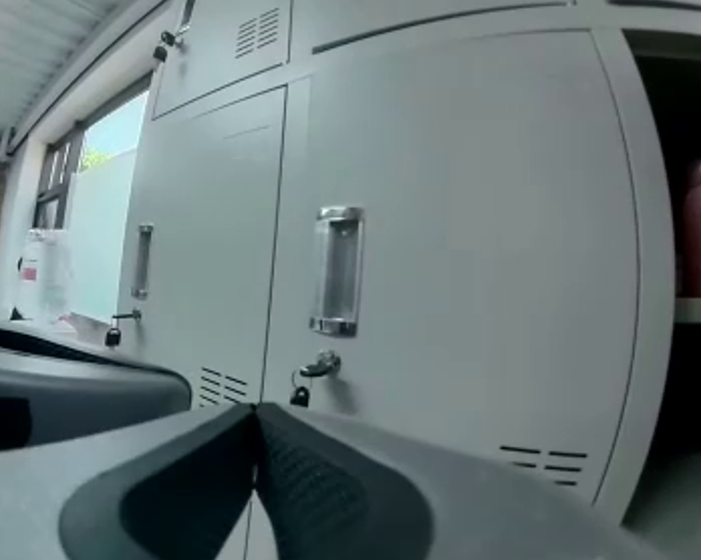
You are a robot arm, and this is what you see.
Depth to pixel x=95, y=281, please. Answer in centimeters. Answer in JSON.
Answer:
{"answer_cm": 177.7}
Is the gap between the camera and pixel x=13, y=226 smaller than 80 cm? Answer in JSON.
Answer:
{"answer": false}
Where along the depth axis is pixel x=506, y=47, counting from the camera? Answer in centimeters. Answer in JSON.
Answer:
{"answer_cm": 21.7}
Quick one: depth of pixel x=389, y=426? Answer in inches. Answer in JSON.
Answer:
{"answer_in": 9.5}
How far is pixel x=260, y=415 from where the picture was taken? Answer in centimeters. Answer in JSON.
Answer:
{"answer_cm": 10.0}
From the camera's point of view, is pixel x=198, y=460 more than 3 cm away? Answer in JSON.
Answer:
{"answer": true}
